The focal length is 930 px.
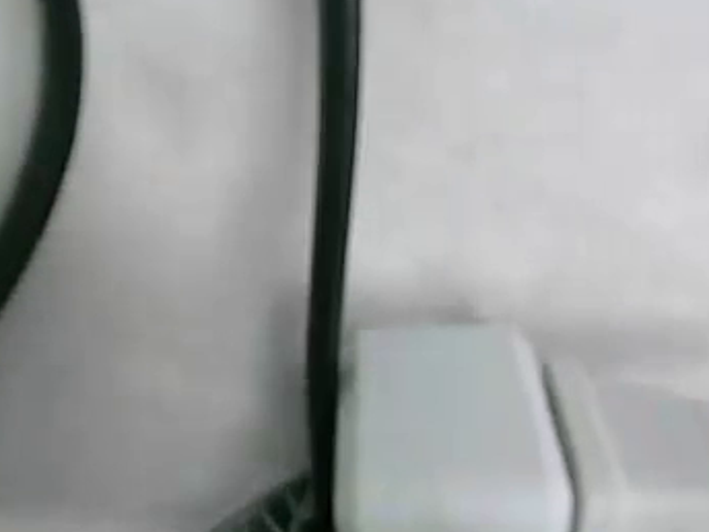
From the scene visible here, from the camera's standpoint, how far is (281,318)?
10.4 cm

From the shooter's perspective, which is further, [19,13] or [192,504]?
[192,504]

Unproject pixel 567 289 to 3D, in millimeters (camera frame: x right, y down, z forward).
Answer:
(25, 3, 107)

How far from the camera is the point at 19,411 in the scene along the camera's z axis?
0.344 ft

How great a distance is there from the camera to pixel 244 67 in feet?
0.28

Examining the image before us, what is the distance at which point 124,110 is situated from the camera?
8.7cm

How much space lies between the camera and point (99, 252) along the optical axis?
0.315 ft

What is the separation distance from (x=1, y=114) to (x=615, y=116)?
5.9 centimetres

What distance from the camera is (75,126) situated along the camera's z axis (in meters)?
0.09

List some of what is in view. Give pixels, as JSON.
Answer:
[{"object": "white plug", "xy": [658, 454]}, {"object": "white outlet socket", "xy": [444, 434]}]

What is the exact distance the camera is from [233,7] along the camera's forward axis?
84 millimetres

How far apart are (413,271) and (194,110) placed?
0.03m

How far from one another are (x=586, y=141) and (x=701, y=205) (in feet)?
0.06

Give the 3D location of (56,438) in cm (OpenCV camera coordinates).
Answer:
(-3.4, 2.0, 10.9)

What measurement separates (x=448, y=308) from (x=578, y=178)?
0.02 meters

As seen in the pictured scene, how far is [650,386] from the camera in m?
0.12

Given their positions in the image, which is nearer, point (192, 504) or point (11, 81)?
point (11, 81)
